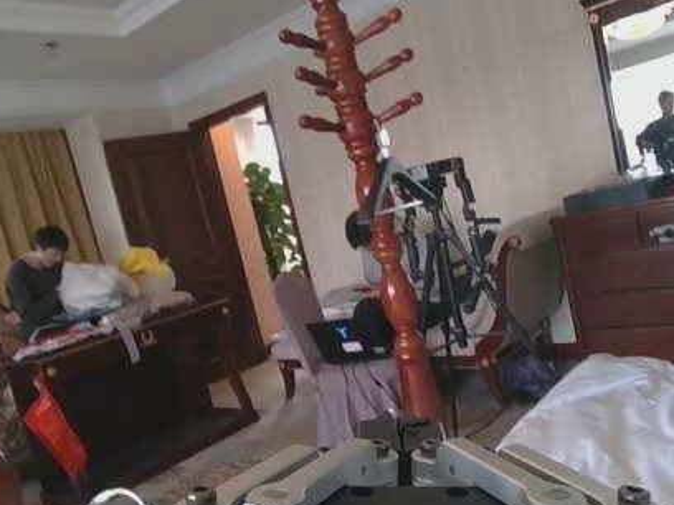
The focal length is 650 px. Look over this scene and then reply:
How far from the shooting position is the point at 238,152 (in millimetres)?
5450

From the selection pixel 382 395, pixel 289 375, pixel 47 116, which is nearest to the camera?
pixel 382 395

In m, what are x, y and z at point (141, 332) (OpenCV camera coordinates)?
(-1.019, 0.420, 3.393)

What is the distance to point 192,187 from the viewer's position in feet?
17.17

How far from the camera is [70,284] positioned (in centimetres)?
337.2

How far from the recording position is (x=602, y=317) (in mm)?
3050

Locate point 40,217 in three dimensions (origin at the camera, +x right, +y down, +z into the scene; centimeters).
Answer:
(-226.4, -26.8, 503.1)

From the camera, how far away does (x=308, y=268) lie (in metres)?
4.90

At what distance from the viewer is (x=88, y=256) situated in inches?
206.20

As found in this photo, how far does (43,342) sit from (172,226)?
199.5cm

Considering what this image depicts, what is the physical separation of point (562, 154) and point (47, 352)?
9.179 feet

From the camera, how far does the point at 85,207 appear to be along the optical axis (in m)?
5.25

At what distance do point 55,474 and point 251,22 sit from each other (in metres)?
2.99

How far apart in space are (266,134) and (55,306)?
6.886 feet

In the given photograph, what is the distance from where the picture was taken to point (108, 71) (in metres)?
4.75

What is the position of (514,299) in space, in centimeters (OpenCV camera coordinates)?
(84.7, 22.6, 305.5)

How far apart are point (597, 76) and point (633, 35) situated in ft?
0.85

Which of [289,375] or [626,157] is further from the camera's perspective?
[289,375]

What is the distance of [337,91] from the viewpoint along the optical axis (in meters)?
1.44

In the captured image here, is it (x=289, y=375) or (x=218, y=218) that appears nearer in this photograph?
(x=289, y=375)

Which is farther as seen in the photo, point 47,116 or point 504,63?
point 47,116

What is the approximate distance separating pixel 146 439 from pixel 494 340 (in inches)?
79.46

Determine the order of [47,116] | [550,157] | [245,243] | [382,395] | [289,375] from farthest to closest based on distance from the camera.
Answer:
[245,243]
[47,116]
[289,375]
[550,157]
[382,395]
